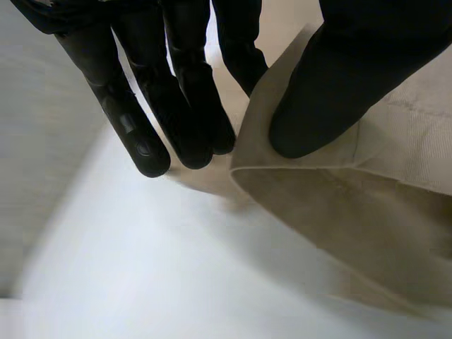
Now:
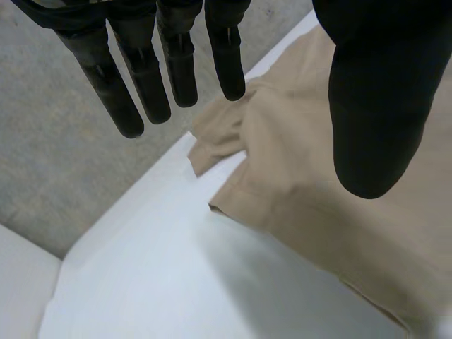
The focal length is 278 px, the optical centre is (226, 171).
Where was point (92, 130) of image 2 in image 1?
[8, 161]
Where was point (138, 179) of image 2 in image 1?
[78, 196]
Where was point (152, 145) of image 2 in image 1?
[81, 158]
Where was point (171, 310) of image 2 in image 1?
[152, 314]
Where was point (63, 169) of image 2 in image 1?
out of view
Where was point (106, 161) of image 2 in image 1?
[36, 188]
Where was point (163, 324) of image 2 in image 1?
[148, 328]
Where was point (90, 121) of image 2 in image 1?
[3, 153]
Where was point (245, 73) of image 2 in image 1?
hidden
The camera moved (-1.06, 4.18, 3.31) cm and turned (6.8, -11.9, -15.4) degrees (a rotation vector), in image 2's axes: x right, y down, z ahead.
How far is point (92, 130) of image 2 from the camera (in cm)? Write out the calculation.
In image 1: (8, 161)
Lens distortion: small
Without the rotation = (8, 161) rotated by (-6.8, 11.9, 15.4) degrees = (95, 150)
Disparity in y = 150 - 130 = 20 px
Pixels from centre = 150 - 171 = -21 px
Depth = (focal length * move down - pixels from centre * move ahead) / disparity = (278 * 4.18 - (-21) * 3.31) / 20 = (1162.04 - (-69.51)) / 20 = 1231.55 / 20 = 61.6 cm
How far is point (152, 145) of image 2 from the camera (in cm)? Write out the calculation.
In image 1: (81, 158)
Lens distortion: small
Without the rotation = (81, 158) rotated by (-6.8, 11.9, 15.4) degrees = (152, 163)
Disparity in y = 163 - 145 = 18 px
Pixels from centre = 163 - 171 = -8 px
Depth = (focal length * move down - pixels from centre * move ahead) / disparity = (278 * 4.18 - (-8) * 3.31) / 18 = (1162.04 - (-26.48)) / 18 = 1188.52 / 18 = 66.0 cm
